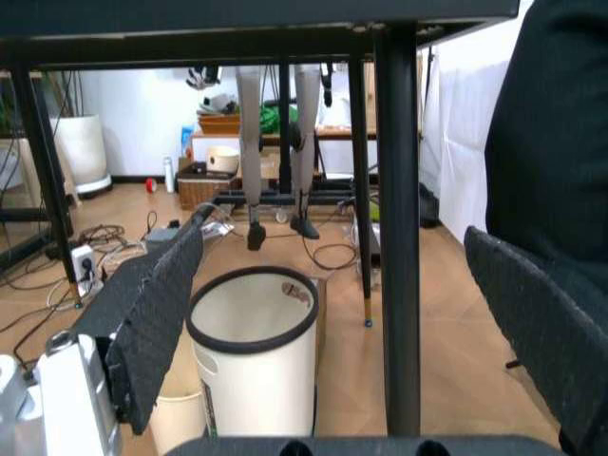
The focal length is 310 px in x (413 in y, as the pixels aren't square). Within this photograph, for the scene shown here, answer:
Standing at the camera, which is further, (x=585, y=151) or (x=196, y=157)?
(x=196, y=157)

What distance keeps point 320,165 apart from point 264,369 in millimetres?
2063

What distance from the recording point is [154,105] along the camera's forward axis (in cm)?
272.5

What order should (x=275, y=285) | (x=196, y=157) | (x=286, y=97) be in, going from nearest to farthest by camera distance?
(x=275, y=285) < (x=286, y=97) < (x=196, y=157)

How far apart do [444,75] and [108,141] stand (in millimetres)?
2856

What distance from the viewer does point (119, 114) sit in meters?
2.780

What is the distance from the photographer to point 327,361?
106.4 cm

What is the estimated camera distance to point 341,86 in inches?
100.38

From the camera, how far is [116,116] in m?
2.789

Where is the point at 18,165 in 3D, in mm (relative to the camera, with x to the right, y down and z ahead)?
(-2081, -342, 2229)

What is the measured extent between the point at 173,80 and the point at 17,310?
1.815 m

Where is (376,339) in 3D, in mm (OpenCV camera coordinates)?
(278, 309, 1134)

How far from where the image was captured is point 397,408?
0.401 m

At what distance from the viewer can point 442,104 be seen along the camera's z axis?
5.900 ft

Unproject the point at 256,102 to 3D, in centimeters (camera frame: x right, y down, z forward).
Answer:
(-17.3, -35.9, 116.3)

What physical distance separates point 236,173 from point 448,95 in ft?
4.730

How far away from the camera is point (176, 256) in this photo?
96mm

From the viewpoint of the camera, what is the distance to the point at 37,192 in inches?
82.93

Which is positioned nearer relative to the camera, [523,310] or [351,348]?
[523,310]

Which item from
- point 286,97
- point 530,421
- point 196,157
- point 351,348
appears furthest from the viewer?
point 196,157

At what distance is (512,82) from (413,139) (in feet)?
0.731

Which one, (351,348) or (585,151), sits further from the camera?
(351,348)

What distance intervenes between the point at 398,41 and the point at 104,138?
324.0 centimetres
